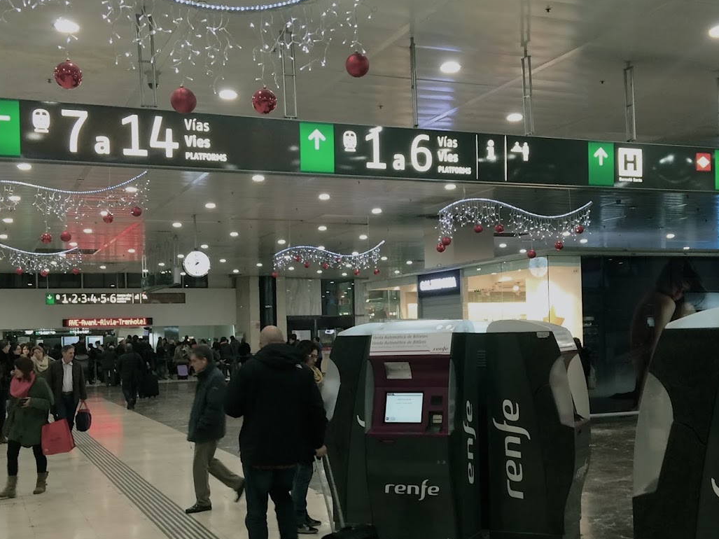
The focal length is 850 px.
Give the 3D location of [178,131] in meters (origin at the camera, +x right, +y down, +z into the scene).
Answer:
(-1.39, -1.05, 6.69)

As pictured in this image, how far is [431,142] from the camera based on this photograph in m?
7.57

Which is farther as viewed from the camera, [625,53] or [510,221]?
[510,221]

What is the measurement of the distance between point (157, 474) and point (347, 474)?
4513 millimetres

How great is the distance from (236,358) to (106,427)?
9.57 meters

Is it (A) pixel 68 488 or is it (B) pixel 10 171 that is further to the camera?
(B) pixel 10 171

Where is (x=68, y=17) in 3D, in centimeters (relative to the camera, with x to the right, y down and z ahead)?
(-238, -206, 727)

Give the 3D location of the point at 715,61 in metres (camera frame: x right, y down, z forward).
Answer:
(3.76, -2.19, 8.90)

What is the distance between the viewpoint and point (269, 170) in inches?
275

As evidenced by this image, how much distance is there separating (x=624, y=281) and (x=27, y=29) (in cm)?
1024

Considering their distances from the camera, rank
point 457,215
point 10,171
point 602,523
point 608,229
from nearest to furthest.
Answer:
point 602,523, point 10,171, point 457,215, point 608,229

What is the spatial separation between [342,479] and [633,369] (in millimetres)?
9530

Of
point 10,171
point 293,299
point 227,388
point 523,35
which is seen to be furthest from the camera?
point 293,299

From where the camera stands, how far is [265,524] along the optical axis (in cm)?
524

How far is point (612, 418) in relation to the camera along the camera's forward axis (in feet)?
45.5

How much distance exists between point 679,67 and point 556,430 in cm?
511

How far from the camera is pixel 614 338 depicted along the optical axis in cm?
1413

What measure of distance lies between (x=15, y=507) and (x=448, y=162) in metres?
5.24

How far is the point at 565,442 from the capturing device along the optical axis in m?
5.79

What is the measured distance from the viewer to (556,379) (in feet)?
19.3

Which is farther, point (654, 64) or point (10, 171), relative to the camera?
point (10, 171)

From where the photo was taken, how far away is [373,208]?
18.0 m

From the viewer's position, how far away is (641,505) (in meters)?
3.31
